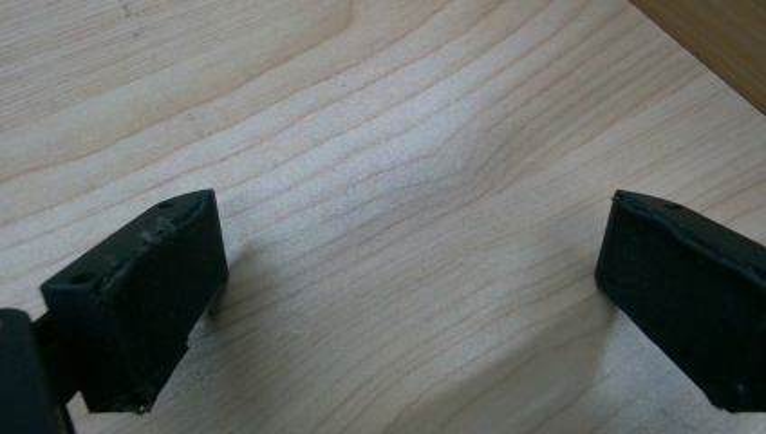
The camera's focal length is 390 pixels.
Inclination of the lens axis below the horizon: 68 deg
